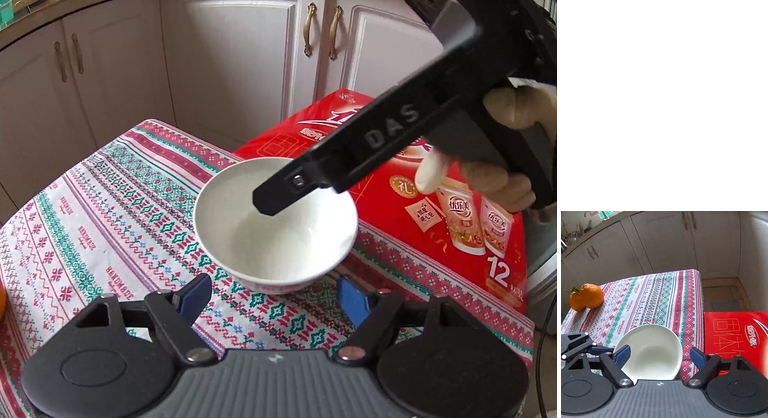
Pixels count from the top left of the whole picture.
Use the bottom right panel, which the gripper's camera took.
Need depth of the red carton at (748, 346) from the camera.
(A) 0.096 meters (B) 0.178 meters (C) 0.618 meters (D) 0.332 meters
B
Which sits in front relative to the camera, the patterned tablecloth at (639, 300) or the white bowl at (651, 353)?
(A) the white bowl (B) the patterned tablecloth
A
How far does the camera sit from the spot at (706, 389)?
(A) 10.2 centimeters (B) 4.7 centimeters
B
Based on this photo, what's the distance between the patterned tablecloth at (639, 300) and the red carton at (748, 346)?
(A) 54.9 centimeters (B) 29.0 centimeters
B
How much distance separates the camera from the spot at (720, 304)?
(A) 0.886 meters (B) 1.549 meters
A
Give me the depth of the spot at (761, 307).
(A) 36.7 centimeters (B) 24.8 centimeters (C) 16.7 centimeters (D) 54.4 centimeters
D
